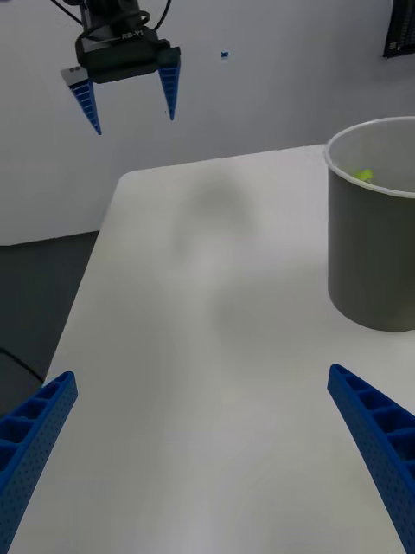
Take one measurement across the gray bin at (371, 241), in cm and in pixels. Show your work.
Real size ≈ 27.8 cm
Edges: (369, 122), (369, 326)
Size in pixels = 326 − 122 = 204 px
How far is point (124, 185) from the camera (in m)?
0.94
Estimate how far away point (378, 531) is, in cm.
32.0
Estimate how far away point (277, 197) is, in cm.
78.2
